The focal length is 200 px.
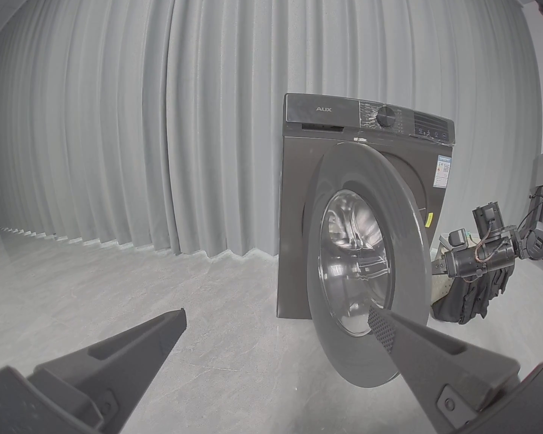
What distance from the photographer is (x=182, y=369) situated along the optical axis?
0.533 m

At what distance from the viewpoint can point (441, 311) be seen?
64.0 centimetres

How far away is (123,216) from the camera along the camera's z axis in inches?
46.63

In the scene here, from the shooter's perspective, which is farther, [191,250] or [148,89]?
[191,250]

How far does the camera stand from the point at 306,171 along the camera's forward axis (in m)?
0.556

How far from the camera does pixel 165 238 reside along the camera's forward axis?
3.989ft

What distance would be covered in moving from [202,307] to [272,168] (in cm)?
78.4

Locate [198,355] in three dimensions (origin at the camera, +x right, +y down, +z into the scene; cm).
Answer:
(-26.2, 49.8, 59.4)

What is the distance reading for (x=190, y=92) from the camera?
920 mm

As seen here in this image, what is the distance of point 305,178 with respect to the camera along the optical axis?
1.846 feet

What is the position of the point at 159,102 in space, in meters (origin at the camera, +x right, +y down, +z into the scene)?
(-0.606, -0.619, 0.881)

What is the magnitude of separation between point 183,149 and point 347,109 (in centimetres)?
89.8

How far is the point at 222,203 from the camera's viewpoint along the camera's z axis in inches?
46.51

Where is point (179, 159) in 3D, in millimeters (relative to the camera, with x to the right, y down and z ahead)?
(-520, -322, 1025)

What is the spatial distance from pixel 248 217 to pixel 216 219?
0.650 feet

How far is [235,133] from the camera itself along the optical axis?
99.5 cm

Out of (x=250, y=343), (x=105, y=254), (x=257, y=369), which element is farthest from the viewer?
(x=105, y=254)

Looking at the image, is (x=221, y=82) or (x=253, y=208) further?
(x=253, y=208)

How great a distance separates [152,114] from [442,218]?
206.4cm

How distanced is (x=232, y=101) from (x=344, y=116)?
0.690 metres

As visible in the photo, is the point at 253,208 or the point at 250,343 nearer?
the point at 250,343

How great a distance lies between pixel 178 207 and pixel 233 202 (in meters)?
0.333

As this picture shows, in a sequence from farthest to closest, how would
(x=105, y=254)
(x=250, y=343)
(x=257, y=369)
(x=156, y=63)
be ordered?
(x=105, y=254) > (x=156, y=63) > (x=250, y=343) > (x=257, y=369)
